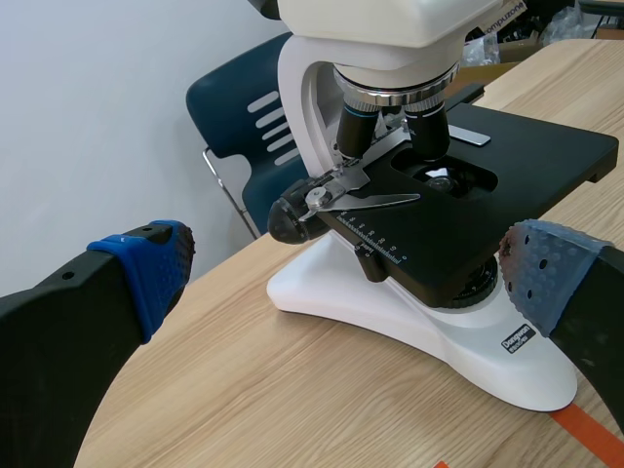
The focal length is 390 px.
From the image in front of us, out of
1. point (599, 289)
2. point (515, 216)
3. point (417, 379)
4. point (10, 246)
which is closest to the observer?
point (599, 289)

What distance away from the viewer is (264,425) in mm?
355

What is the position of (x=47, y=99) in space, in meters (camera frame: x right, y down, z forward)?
(-0.654, -0.345, 0.927)

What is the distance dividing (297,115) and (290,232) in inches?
3.97

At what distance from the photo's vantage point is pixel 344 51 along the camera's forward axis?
0.590ft

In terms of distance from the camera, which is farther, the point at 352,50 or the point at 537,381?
the point at 537,381

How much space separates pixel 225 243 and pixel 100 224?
0.396m

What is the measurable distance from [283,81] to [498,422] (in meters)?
0.299

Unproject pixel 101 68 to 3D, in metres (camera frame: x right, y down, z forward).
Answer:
(-0.545, -0.441, 0.970)

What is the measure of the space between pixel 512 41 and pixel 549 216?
2.007m

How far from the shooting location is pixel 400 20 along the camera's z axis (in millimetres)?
129

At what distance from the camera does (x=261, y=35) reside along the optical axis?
1212mm

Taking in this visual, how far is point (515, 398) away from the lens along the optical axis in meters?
0.272

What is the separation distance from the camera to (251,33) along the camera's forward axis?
1187 millimetres

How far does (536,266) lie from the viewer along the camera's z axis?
0.096 meters

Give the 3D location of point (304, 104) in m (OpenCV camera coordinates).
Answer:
(-0.007, -0.097, 0.273)

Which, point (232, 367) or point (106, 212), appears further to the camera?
point (106, 212)

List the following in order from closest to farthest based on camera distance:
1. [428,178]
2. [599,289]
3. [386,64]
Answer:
[599,289] → [386,64] → [428,178]

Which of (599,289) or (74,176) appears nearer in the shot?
(599,289)

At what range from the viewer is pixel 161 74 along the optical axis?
3.481ft

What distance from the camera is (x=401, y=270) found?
7.70 inches

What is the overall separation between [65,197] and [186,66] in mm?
494

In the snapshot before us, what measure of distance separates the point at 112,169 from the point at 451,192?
1.058 m
